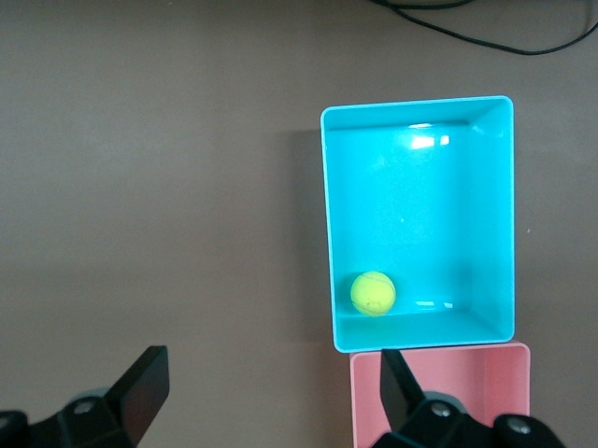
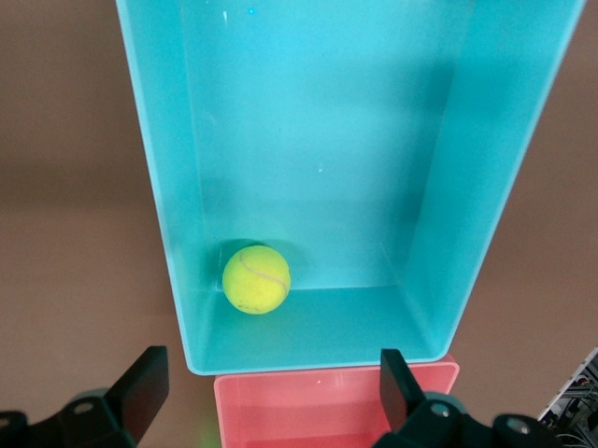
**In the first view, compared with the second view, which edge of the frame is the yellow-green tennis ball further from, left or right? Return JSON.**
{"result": "left"}

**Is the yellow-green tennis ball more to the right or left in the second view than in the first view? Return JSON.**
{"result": "left"}

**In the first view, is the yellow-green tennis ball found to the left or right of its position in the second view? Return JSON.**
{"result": "right"}

